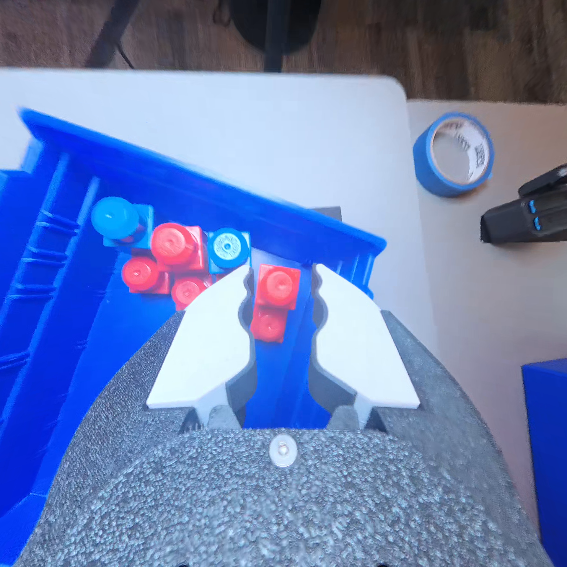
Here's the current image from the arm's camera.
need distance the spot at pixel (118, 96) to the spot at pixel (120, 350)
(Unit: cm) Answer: 24.0
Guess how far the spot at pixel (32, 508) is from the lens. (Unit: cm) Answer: 19.2
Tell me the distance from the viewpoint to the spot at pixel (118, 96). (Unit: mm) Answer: 227
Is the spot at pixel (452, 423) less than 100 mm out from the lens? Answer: Yes.
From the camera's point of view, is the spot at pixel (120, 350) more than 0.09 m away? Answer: Yes.
